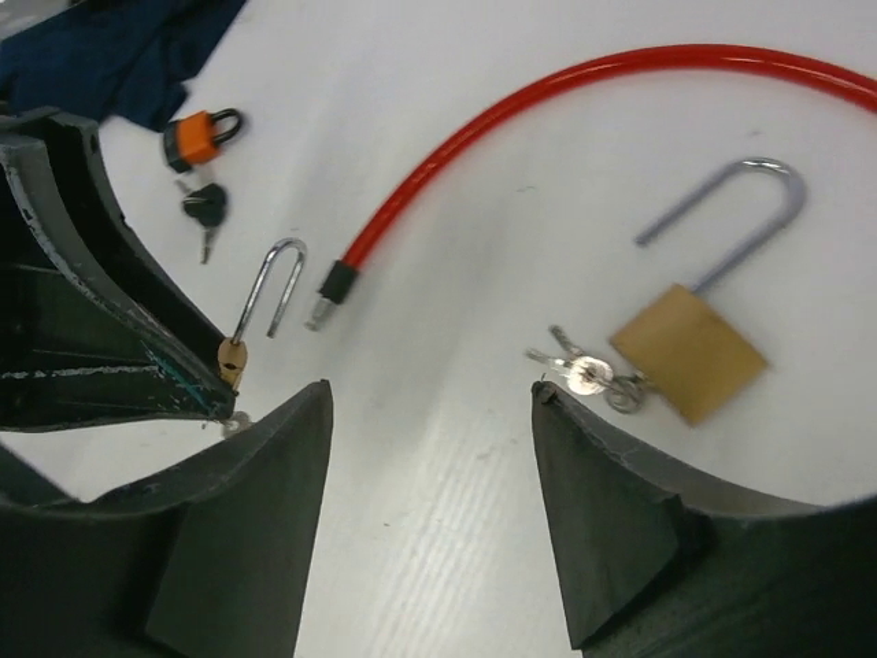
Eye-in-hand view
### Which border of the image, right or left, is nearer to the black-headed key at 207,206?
left

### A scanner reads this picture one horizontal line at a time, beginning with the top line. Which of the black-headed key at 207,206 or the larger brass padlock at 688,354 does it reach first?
the black-headed key

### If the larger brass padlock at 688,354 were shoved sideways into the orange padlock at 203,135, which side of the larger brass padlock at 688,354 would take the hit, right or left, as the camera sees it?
left

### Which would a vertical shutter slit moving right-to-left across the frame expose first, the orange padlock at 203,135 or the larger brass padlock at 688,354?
the larger brass padlock

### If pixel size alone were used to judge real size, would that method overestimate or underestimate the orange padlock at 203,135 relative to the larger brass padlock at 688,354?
underestimate

